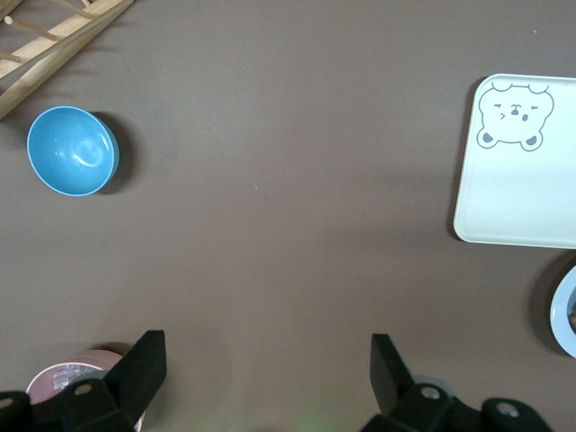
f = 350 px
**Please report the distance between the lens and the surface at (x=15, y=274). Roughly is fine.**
631mm

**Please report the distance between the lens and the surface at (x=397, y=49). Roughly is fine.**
532mm

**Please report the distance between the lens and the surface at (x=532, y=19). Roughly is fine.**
517mm

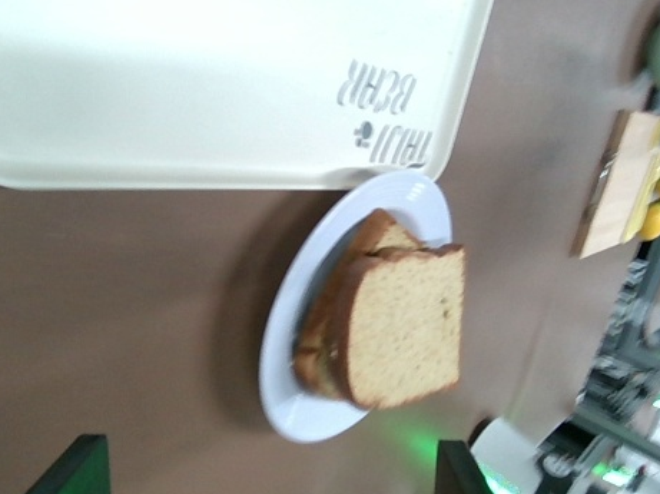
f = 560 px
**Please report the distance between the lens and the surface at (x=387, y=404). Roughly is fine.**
376mm

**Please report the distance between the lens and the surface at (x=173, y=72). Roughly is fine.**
266mm

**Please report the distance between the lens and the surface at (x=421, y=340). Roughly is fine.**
400mm

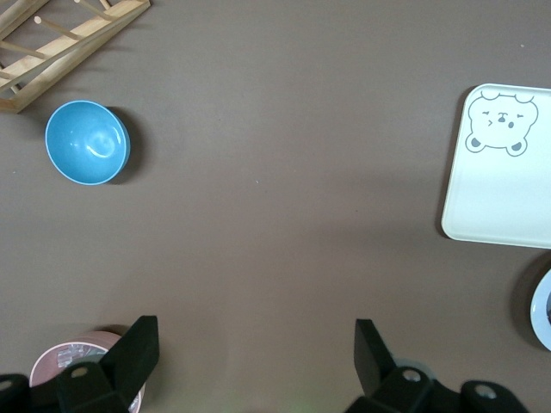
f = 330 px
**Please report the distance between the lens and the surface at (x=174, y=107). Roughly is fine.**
574mm

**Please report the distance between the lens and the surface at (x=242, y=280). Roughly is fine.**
631mm

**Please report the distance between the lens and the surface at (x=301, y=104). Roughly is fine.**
566mm

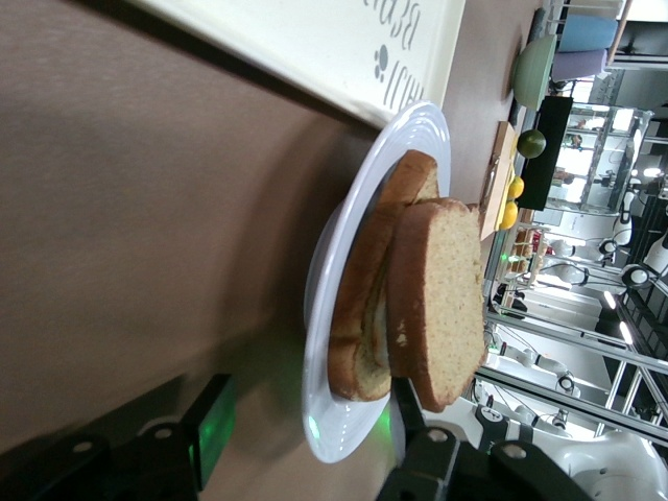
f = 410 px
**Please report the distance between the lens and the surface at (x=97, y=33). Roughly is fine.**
94mm

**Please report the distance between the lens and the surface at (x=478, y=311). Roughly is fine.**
272mm

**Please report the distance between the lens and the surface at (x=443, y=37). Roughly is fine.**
308mm

